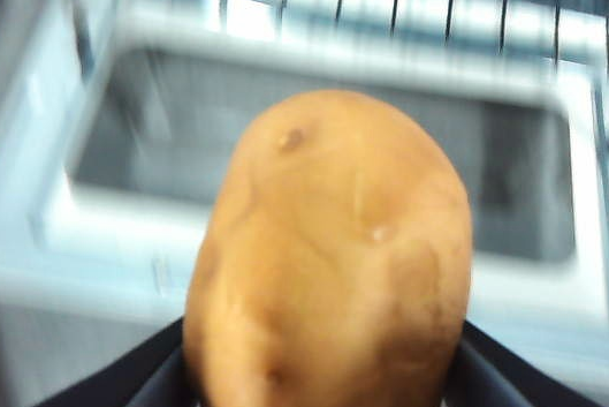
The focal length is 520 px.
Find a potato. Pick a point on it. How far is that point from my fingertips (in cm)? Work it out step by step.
Where the fingertips would meet: at (327, 319), depth: about 13.4 cm
Potato: at (332, 291), depth: about 8.1 cm
Forward = object depth - fingertip depth = 8.1 - 13.4 = -5.3 cm
Right of the fingertips: about 0.1 cm
Down from the fingertips: about -1.5 cm
Total distance = sqrt(forward^2 + right^2 + down^2) = sqrt((-5.3)^2 + 0.1^2 + (-1.5)^2) = 5.5 cm
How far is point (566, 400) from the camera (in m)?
0.09
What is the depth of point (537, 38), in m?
0.27
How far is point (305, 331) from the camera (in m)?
0.08
